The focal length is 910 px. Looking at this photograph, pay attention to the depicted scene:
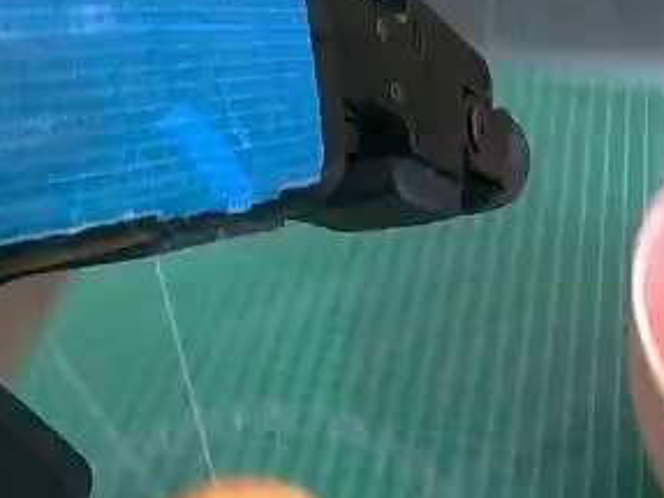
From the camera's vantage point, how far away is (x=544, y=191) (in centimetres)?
45.0

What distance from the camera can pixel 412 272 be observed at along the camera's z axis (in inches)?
16.16

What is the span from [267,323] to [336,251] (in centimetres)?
5.3

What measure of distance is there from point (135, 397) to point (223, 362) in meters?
0.039

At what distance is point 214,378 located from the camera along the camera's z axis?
0.369 metres

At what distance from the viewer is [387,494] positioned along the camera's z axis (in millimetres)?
329

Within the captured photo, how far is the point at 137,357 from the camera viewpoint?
14.82 inches

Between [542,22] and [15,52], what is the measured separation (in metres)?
1.612

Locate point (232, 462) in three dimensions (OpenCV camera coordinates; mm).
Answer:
(-38, 81, 340)

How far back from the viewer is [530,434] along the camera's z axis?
1.140ft

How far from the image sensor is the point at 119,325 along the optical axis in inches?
15.33

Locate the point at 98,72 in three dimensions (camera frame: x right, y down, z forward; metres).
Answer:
(-0.017, -0.013, 0.068)

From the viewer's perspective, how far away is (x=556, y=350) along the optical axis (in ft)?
1.237

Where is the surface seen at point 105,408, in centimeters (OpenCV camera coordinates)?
(-9.1, 6.4, 35.8)

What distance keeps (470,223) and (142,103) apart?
1.215ft

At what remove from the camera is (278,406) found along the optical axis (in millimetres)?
358
